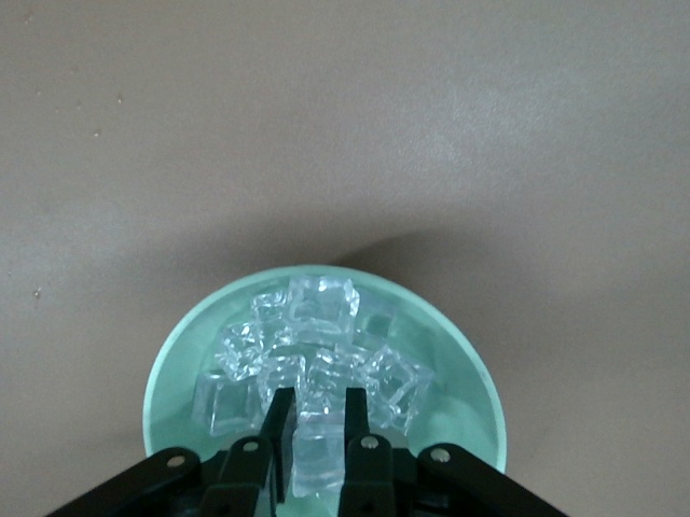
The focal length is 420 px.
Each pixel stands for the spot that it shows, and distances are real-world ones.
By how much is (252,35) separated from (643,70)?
0.165 meters

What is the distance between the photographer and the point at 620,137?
0.572ft

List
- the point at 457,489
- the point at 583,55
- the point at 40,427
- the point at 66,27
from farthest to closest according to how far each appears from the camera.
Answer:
the point at 40,427, the point at 66,27, the point at 583,55, the point at 457,489

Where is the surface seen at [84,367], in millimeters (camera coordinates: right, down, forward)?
(-139, 57, 219)

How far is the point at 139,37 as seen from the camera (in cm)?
18.9

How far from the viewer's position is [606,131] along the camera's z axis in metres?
0.175

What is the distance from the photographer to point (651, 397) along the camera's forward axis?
0.625 feet

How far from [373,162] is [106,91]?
13.0 centimetres

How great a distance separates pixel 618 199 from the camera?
0.178m

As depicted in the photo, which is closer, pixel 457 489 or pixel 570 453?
pixel 457 489

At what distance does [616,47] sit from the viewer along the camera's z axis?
169 millimetres

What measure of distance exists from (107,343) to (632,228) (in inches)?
10.14

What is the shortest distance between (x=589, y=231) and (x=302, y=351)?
5.31 inches

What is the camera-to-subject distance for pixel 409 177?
0.186 metres

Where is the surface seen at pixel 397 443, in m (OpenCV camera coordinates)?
(0.016, 0.060, 0.136)

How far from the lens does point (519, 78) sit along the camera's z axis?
0.574 feet

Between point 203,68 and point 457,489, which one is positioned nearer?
point 457,489

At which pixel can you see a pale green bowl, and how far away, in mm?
(173, 366), 160 mm
